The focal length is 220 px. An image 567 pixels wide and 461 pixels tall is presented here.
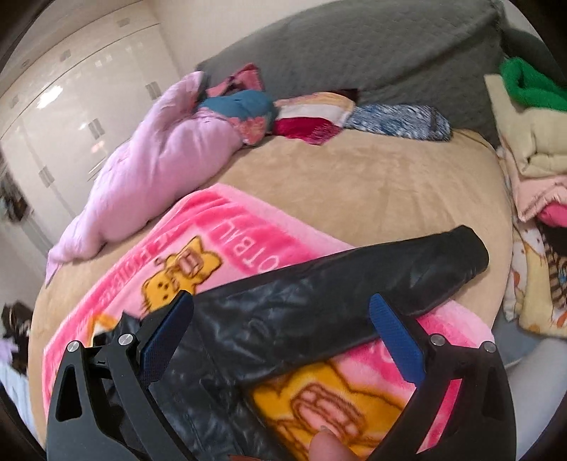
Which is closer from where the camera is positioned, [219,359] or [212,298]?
[219,359]

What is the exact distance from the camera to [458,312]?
0.651 ft

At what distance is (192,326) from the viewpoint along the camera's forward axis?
0.975 ft

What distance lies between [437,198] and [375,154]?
0.246m

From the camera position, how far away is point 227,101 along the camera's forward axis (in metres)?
0.761

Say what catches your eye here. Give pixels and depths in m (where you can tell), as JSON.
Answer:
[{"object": "blanket", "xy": [248, 230], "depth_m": 0.447}, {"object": "tan bed", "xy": [372, 177], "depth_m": 0.470}, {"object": "grey headboard cover", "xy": [354, 46]}]

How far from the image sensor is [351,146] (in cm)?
61.4

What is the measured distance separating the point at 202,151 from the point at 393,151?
632mm

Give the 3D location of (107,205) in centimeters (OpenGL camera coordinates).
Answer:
(-59.3, 9.4, -56.1)

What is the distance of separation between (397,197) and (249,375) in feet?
1.344

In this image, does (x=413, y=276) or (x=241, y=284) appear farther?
(x=241, y=284)

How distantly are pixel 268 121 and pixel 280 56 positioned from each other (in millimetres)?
485

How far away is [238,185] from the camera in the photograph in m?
0.662

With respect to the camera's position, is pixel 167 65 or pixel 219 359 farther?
pixel 167 65

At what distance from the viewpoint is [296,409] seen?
0.192 meters

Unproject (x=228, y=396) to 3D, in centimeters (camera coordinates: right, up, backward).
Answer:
(-6.5, -20.1, -20.7)

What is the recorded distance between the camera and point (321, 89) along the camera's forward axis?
88.3cm

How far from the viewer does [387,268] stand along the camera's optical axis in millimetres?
255
